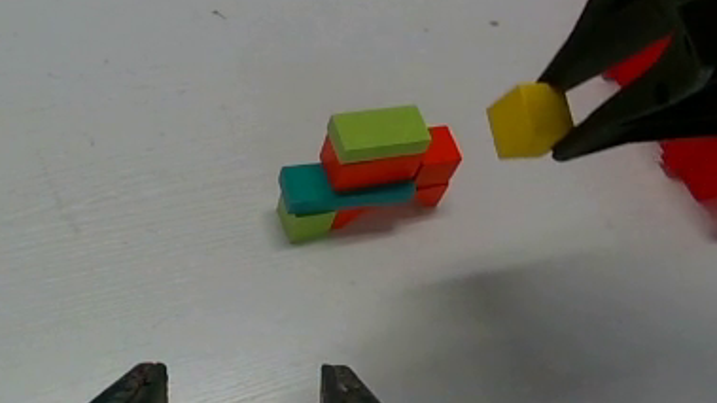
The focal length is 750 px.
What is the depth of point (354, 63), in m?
0.512
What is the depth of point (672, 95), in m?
0.259
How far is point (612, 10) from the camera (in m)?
0.283
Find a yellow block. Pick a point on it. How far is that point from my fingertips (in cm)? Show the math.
Where the fingertips would meet: at (240, 380), depth ≈ 14.9 cm
Yellow block: at (532, 118), depth ≈ 32.0 cm
Ahead = object depth - fingertip depth = 32.0 - 14.9 = 17.1 cm
Right of the fingertips ≈ 12.0 cm
Down from the fingertips ≈ -9.4 cm
Distance = √(ahead² + right² + down²) = √(17.1² + 12.0² + (-9.4)²) = 22.9 cm
